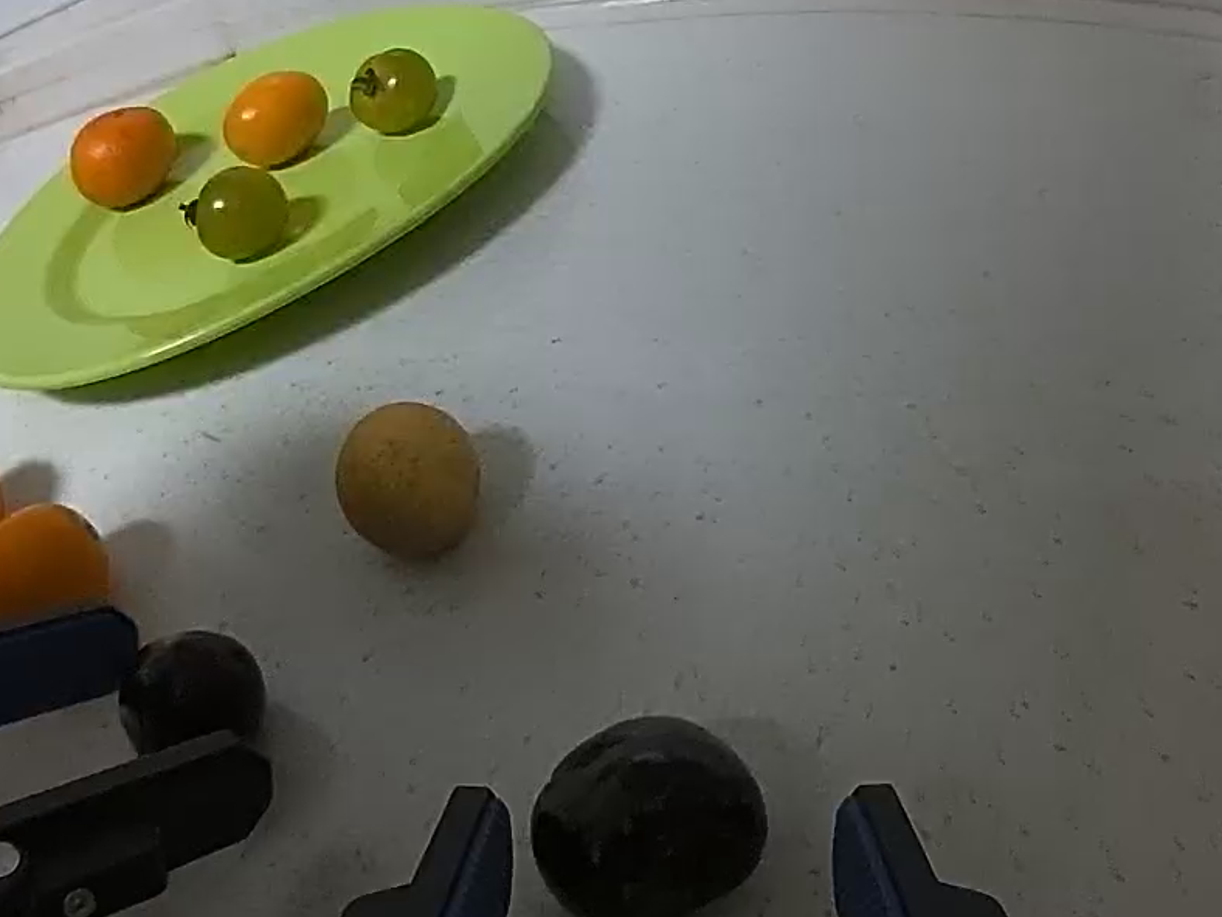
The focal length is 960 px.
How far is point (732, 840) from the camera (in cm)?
11.5
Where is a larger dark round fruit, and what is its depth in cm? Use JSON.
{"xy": [644, 827], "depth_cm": 11.2}
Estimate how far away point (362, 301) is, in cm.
23.0
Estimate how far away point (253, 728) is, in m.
0.146
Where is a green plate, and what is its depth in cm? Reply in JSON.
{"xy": [84, 295], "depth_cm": 25.6}
